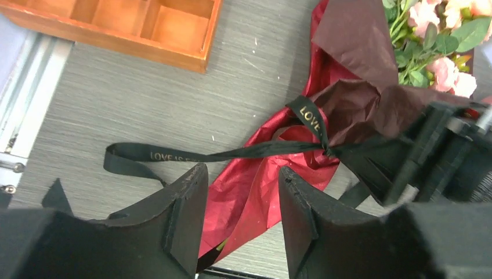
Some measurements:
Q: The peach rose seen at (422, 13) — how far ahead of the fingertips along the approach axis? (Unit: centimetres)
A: Approximately 28.8 centimetres.
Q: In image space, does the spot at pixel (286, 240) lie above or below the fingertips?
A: Below.
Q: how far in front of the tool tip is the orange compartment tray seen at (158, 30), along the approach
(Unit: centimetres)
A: Approximately 27.2 centimetres.
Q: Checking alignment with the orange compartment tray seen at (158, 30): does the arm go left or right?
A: Left.
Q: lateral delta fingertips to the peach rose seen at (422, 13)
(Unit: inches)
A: Right by 10.1 inches.
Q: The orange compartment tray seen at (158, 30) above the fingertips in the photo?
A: Yes.
